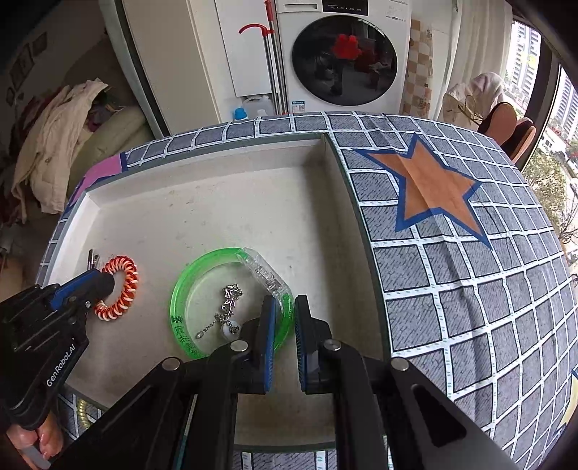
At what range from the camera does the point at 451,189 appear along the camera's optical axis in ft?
0.56

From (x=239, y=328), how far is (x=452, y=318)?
0.467 ft

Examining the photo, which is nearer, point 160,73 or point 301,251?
point 301,251

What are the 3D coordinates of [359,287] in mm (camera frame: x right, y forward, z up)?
(43, 118, -23)

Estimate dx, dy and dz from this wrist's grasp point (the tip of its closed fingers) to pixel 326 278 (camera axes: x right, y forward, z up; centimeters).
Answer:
(2.7, 1.1, 1.6)

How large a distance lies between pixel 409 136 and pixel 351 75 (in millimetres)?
884

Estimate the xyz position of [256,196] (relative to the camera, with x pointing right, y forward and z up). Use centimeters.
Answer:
(-2.2, 18.3, 4.3)

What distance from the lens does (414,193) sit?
17.2 centimetres

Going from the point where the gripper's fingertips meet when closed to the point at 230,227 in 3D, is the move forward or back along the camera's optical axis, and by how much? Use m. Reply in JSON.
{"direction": "forward", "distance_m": 0.039}

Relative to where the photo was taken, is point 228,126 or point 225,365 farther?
point 228,126

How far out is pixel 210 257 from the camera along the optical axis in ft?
0.47

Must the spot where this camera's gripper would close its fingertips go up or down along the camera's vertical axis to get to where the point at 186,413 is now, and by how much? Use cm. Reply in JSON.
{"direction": "down", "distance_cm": 1.8}

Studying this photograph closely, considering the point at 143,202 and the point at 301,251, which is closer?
the point at 301,251

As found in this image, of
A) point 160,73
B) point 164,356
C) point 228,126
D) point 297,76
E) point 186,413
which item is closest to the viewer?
point 186,413

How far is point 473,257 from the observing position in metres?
0.13

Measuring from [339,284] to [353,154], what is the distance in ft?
0.47

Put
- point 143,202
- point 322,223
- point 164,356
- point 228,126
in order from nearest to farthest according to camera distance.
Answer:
point 164,356
point 322,223
point 143,202
point 228,126

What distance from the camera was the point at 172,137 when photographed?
10.52 inches

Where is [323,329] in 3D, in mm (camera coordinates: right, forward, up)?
(17, 88, -35)

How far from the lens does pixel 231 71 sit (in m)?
0.83

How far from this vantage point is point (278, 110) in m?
0.93

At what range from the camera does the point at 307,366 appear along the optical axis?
0.221 ft

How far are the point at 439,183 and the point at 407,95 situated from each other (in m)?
1.12

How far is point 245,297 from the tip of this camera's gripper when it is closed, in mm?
26

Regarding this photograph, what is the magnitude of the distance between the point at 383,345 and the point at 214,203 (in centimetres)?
16.5

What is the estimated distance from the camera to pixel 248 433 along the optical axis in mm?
94

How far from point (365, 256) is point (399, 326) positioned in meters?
0.05
